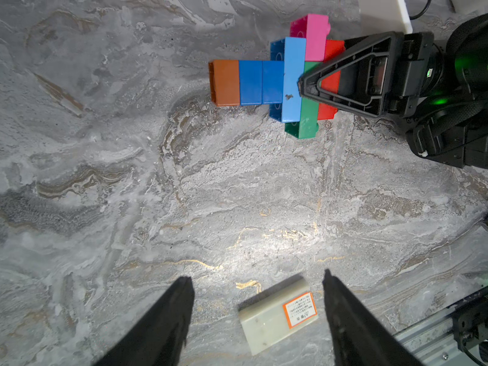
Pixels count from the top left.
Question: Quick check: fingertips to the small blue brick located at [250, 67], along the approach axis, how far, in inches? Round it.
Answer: 5 inches

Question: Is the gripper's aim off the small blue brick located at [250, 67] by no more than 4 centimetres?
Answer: no

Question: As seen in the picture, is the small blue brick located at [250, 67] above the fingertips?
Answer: yes

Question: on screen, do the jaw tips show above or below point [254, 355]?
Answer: above

